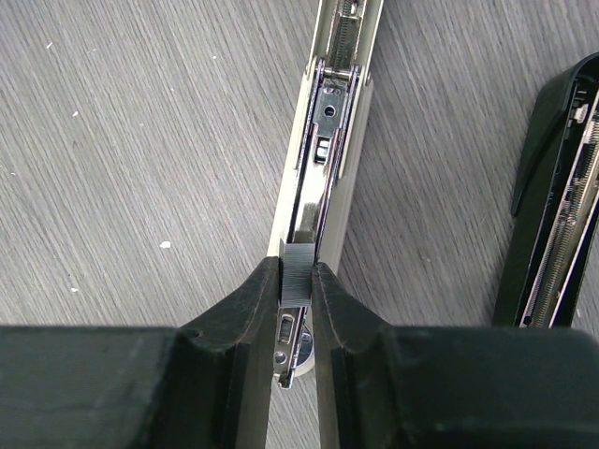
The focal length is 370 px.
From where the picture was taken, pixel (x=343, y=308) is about 93 millimetres away.
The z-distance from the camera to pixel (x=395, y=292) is 181 millimetres.
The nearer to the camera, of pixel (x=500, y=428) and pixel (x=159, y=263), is pixel (x=500, y=428).
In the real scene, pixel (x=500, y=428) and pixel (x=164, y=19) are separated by 201 millimetres, point to point.
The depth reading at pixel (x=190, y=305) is 196 millimetres.
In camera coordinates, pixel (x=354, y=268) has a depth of 182 millimetres.
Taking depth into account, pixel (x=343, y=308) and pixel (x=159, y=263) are 132 millimetres apart.
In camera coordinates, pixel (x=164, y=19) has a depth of 173 millimetres.
